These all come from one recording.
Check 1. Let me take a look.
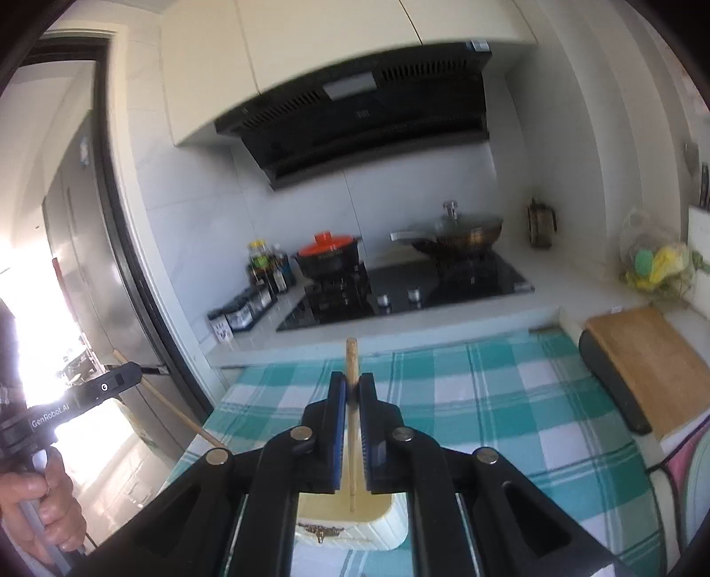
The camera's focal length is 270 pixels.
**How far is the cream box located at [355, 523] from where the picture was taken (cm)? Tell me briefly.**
In camera coordinates, the cream box located at [355, 523] has a depth of 19.7 centimeters.

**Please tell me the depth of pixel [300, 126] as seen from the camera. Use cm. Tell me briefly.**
Pixel [300, 126] sits 79.2 centimeters from the camera.

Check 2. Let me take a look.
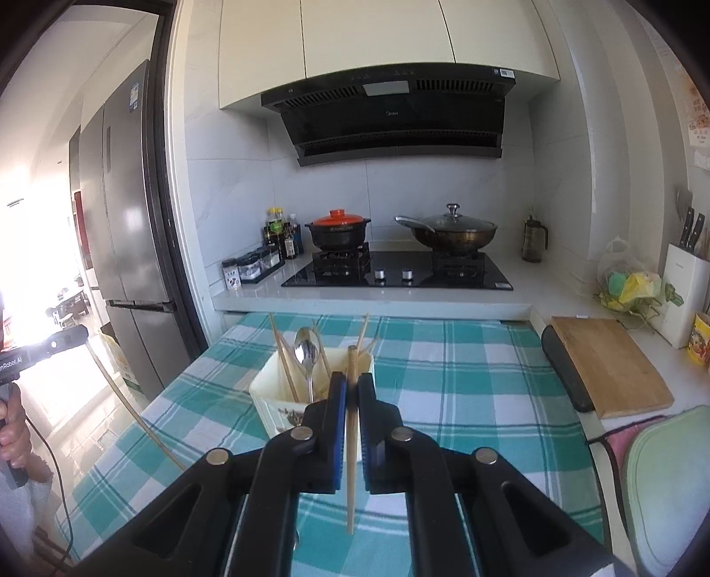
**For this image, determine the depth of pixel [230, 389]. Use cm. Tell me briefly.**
The camera is separated from pixel [230, 389] by 53.2 centimeters.

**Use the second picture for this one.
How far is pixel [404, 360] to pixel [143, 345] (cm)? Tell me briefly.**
A straight line from pixel [404, 360] to pixel [143, 345] would be 132.3 centimeters long.

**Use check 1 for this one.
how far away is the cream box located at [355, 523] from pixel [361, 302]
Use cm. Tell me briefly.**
Pixel [361, 302] and the cream box located at [355, 523] are 67.0 centimeters apart.

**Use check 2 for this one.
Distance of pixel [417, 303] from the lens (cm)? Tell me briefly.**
Pixel [417, 303] sits 70.9 centimeters from the camera.

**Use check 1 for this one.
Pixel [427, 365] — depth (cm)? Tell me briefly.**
Seen from the camera, pixel [427, 365] lies at a depth of 56.7 centimeters.

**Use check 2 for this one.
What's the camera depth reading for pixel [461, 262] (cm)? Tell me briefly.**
The distance from the camera to pixel [461, 262] is 85.2 centimeters.

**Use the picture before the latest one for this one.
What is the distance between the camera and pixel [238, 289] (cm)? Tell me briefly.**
The distance from the camera to pixel [238, 289] is 103.3 centimeters.

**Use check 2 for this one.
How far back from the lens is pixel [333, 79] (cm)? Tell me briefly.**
From where the picture was taken, pixel [333, 79] is about 66.8 centimeters away.

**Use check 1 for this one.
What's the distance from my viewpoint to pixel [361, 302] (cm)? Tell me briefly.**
The distance between the lens and pixel [361, 302] is 82.9 centimeters.

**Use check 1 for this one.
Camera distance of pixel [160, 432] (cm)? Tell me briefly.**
Pixel [160, 432] appears at a camera distance of 114.4 centimeters.

